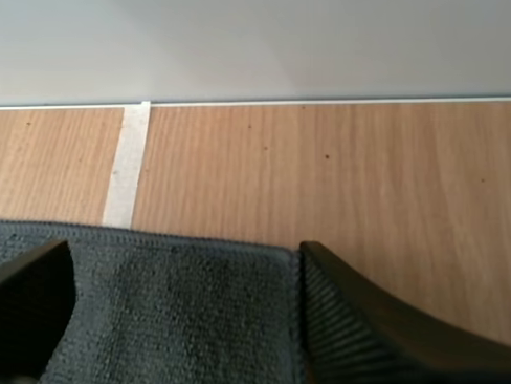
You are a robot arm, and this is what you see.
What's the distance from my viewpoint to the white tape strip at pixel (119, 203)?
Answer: 15 cm.
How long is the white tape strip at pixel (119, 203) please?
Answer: 5 cm.
